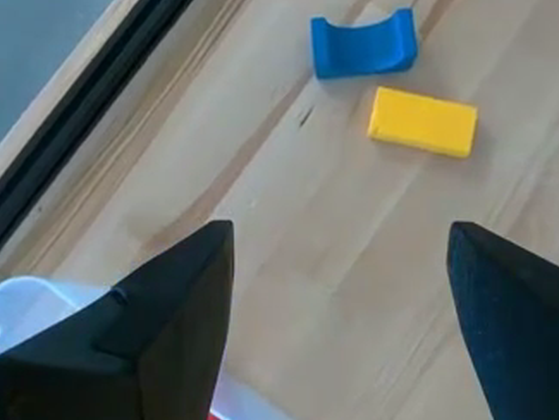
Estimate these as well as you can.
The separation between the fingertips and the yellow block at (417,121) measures 23cm.
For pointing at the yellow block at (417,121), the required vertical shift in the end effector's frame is down.
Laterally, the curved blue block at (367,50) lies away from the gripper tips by 3cm right.
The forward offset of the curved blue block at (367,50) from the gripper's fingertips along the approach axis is 25cm.
